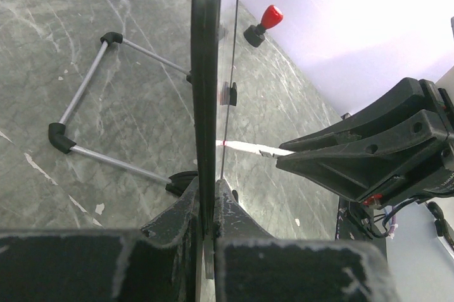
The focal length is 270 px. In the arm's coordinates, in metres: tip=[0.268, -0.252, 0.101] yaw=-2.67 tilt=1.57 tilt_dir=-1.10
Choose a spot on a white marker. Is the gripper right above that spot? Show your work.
White marker: pixel (269, 151)
Going straight down, the gripper lands at: (138, 238)
Gap right in the picture: about 0.079 m
Gap up in the picture: about 0.078 m
Picture right, in the arm's axes = (cos(yaw), sin(yaw)) = (cos(-2.67), sin(-2.67)) = (-0.891, -0.454)
Picture up, in the arm's axes = (-sin(yaw), cos(yaw)) = (0.454, -0.891)
Move = gap right * picture right + gap up * picture up = 0.079 * (-0.891, -0.454) + 0.078 * (0.454, -0.891) = (-0.035, -0.105) m
Goal = tip + move = (0.268, -0.252) + (-0.035, -0.105) = (0.233, -0.357) m
Distance to move = sqrt((-0.035)^2 + (-0.105)^2) = 0.111 m
Lined up (within 0.02 m)? 0.111 >= 0.02, so no
